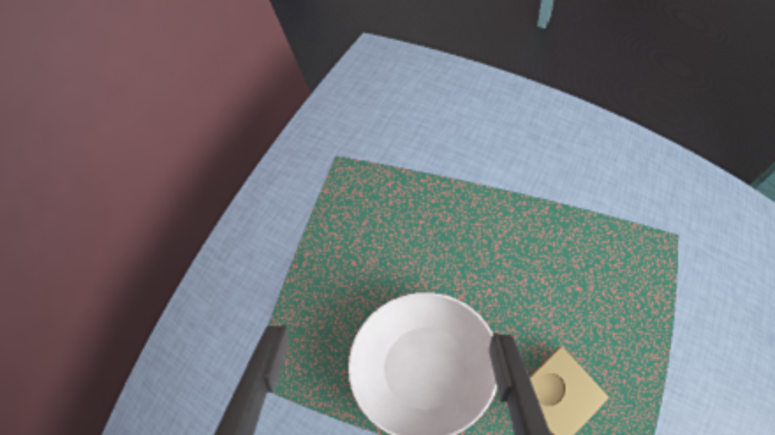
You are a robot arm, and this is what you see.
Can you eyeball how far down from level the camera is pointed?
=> 64°.
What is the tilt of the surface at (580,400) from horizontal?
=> 0°.
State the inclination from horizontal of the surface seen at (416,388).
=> 0°.
